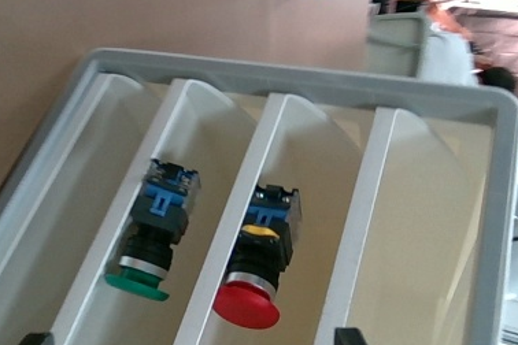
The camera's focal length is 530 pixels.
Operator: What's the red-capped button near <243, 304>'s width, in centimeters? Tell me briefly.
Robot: Side to side, the width of the red-capped button near <243, 304> is about 3.4 centimeters.
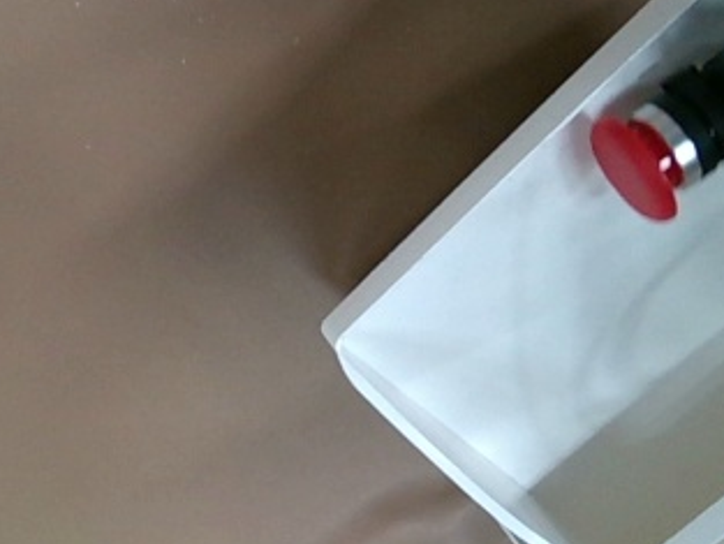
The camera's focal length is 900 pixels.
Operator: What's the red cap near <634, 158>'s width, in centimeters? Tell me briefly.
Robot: Side to side, the width of the red cap near <634, 158> is about 2.2 centimeters.
